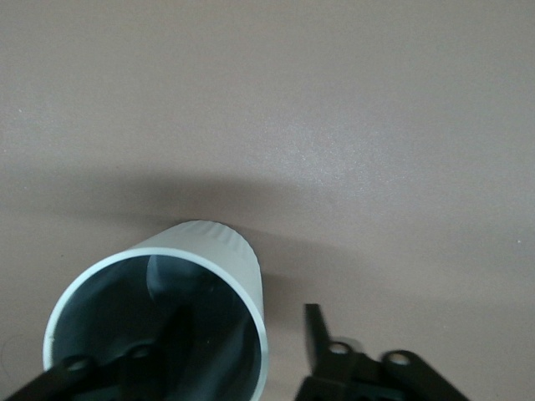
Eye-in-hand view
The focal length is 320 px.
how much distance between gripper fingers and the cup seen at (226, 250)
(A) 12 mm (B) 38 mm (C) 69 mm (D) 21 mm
B

